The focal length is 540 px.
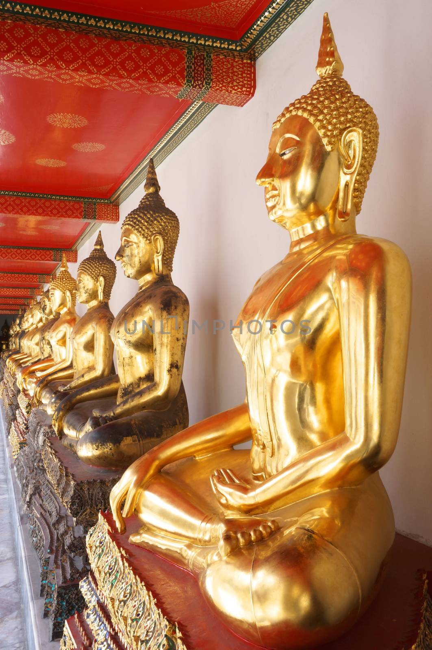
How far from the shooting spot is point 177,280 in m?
3.49

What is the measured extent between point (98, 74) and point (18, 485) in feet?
10.8

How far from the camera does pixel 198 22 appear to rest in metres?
2.21

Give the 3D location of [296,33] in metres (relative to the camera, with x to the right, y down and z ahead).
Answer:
(0.32, -1.16, 2.16)

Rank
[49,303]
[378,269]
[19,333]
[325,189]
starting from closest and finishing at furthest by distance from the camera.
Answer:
[378,269]
[325,189]
[49,303]
[19,333]

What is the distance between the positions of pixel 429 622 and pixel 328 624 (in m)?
0.30

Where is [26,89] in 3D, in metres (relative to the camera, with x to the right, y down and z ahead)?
(-0.97, -1.20, 2.77)

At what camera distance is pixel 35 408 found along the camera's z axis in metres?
3.89

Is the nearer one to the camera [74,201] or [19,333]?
[74,201]

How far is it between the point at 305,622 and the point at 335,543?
0.51 ft

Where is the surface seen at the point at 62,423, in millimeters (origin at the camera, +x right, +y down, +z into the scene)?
(-779, 502, 2754)

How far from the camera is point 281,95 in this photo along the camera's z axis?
2.26 metres

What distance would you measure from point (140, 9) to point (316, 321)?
1.55 m

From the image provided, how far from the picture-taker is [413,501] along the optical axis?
1573 mm

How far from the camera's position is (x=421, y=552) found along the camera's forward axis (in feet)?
4.40

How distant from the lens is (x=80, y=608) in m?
2.19

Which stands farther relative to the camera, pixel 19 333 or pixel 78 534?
pixel 19 333

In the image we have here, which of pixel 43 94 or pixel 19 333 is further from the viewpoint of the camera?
pixel 19 333

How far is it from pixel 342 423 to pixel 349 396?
160mm

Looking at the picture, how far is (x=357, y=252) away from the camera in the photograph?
124 centimetres

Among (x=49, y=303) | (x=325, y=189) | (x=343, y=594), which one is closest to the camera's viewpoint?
(x=343, y=594)

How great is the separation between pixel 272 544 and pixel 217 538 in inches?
10.3

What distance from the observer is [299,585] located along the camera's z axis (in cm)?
93
